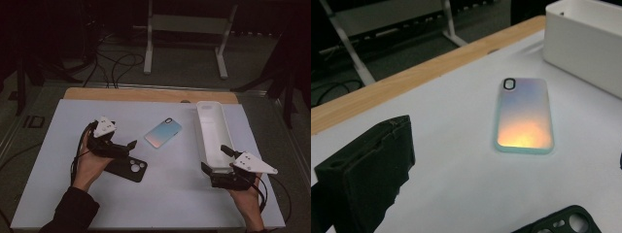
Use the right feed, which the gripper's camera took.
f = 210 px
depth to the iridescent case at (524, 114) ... 298 millimeters
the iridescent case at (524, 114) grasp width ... 77 millimeters
